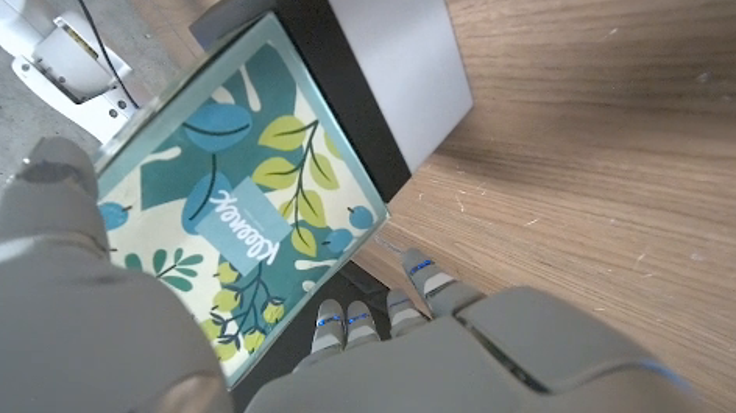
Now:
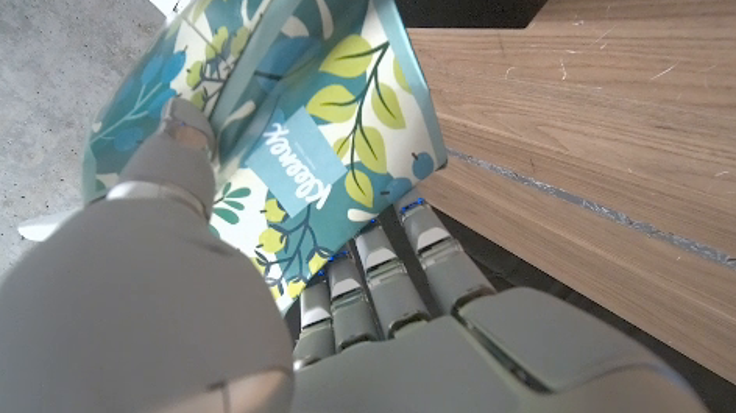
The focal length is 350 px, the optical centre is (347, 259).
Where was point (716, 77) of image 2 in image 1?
[569, 233]
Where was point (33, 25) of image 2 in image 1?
[6, 114]
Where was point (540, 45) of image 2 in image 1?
[439, 182]
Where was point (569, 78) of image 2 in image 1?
[466, 211]
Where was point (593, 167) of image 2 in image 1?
[504, 284]
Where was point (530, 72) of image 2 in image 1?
[437, 200]
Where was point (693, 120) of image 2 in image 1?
[564, 263]
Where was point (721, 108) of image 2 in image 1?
[581, 258]
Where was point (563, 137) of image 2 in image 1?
[475, 256]
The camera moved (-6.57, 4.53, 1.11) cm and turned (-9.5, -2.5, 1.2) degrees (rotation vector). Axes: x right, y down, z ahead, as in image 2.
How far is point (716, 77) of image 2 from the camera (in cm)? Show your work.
In image 1: (569, 233)
Lens distortion: small, but non-square pixels can throw off triangulation
Estimated depth ≈ 21.6 cm
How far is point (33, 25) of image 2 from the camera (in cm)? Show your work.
In image 1: (6, 114)
Lens distortion: small, but non-square pixels can throw off triangulation
Estimated depth ≈ 69.2 cm
